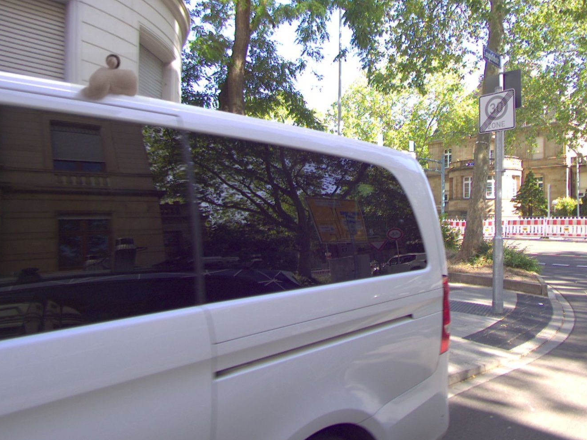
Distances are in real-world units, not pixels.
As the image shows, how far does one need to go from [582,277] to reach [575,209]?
115 feet

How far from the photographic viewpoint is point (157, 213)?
1290 millimetres

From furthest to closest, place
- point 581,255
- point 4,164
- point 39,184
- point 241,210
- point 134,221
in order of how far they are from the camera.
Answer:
point 581,255
point 241,210
point 134,221
point 39,184
point 4,164

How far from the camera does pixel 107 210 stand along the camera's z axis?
1.23 metres

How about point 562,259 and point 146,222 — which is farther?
point 562,259

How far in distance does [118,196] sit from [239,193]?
16.1 inches

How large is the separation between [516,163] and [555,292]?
41414 mm

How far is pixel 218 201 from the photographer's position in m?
1.42

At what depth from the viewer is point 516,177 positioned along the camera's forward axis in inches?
1808

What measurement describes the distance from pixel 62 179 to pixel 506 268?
33.1 ft

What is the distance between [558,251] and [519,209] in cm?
2699

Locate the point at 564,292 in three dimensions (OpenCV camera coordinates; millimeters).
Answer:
(5376, 1391, 8448)

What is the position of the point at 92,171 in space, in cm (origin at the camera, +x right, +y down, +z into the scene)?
(-54, -13, 124)

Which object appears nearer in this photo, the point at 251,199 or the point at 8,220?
the point at 8,220

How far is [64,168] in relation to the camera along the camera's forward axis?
122 centimetres

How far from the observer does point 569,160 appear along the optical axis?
139 ft

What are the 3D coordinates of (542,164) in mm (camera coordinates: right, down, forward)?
(25793, -5487, 44046)

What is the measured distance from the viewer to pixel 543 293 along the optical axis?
828cm

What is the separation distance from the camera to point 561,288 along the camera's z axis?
28.0 feet

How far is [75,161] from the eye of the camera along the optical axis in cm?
120

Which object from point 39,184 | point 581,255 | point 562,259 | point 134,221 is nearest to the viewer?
point 39,184

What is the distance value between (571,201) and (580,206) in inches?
54.1
